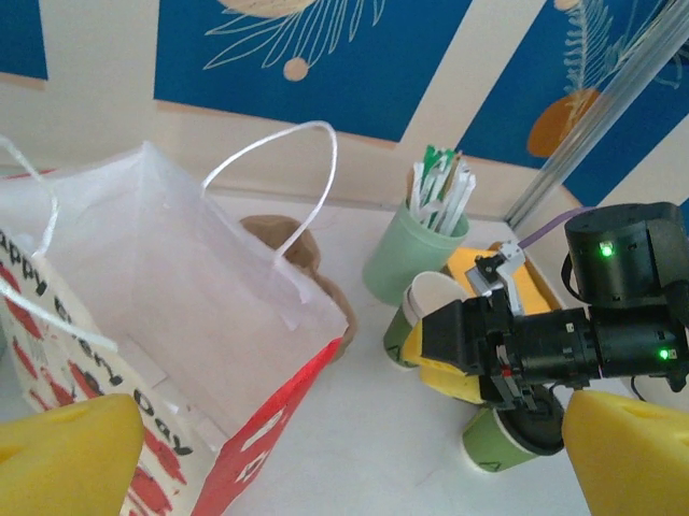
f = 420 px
Q1. Tell me whether the paper bag at (215, 355) is closer to the camera than the spot at (144, 30). Answer yes or no.
A1. Yes.

Q2. how much farther is the spot at (193, 118) compared to the open white cup at (434, 292)
(Unit: millimeters)
A2. Depth difference is 102 mm.

Q3. What's the front-to-back distance from the spot at (79, 429) to the spot at (464, 219), relative to the camera? (Unit: millimeters)
A3. Close to 555 mm.

Q4. quick check: the dark-topped green cup at (497, 446) or the spot at (543, 345) closer to cam?
A4. The spot at (543, 345), I think.

Q5. Range to the spot at (364, 363)? (Unit: millimeters)
A5. Estimated at 571 mm.

